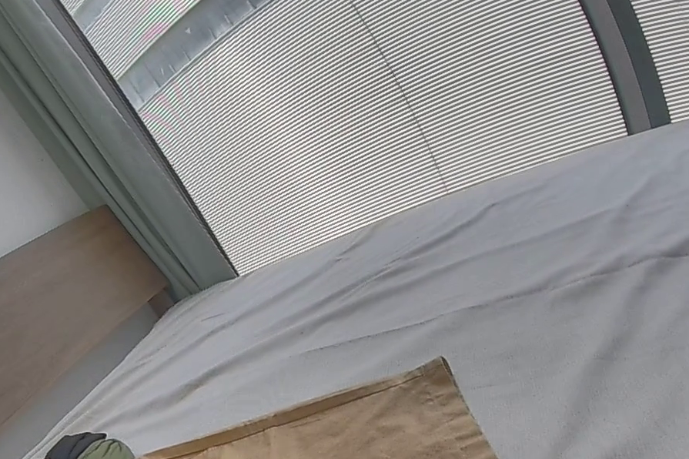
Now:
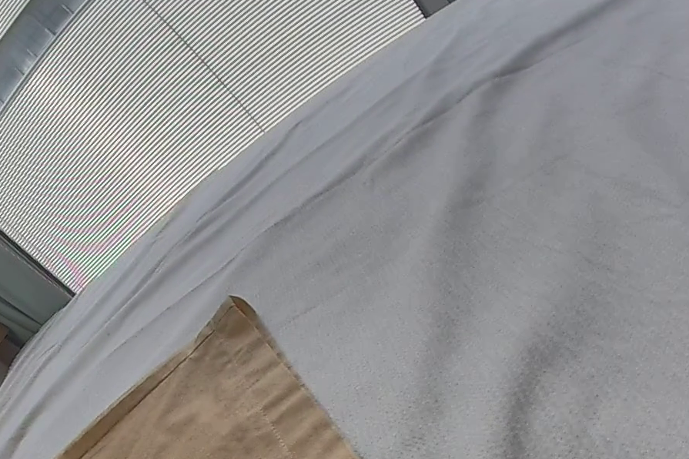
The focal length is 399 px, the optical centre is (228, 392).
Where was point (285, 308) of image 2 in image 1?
[474, 378]
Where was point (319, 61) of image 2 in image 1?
[521, 139]
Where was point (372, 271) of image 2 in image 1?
[538, 377]
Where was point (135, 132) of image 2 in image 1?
[339, 150]
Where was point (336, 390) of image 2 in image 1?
[501, 442]
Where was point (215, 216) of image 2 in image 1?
[410, 265]
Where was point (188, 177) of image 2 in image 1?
[374, 204]
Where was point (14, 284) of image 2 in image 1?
[189, 246]
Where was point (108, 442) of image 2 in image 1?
[317, 421]
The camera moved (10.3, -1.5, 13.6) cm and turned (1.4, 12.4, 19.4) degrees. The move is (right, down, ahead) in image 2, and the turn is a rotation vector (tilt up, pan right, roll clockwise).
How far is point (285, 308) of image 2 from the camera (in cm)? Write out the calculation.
In image 1: (474, 378)
Lens distortion: too large to triangulate
Depth ≈ 25.0 cm
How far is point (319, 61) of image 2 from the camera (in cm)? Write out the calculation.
In image 1: (521, 139)
Lens distortion: too large to triangulate
Depth ≈ 82.1 cm
